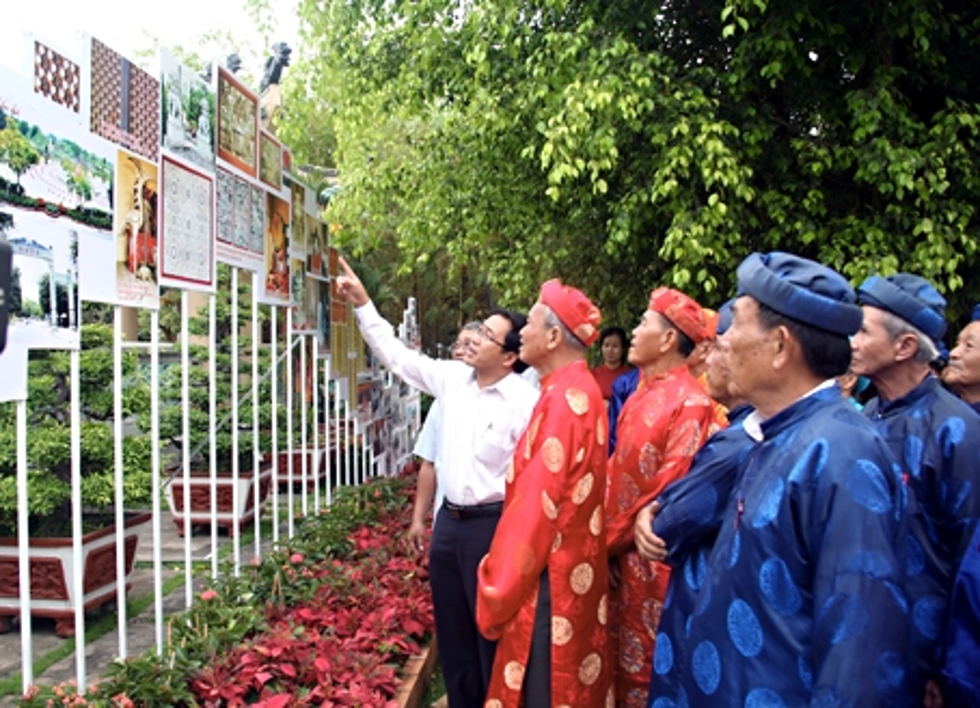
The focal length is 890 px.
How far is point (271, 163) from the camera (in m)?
4.56
